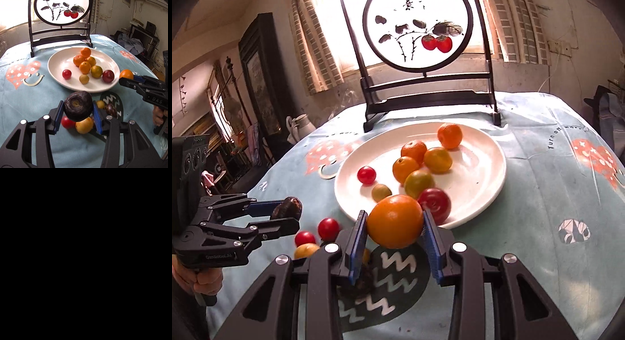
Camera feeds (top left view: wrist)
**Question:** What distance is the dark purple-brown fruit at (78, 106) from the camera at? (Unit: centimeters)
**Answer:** roughly 10.3 centimeters

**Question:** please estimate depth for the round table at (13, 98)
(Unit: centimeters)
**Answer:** roughly 15.6 centimeters

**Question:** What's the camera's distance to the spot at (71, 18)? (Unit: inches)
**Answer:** roughly 12.4 inches

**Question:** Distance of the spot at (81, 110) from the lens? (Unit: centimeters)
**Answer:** roughly 10.0 centimeters

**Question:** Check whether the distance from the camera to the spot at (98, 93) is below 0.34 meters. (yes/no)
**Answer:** yes

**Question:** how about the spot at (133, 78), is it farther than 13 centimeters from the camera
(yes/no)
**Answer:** yes

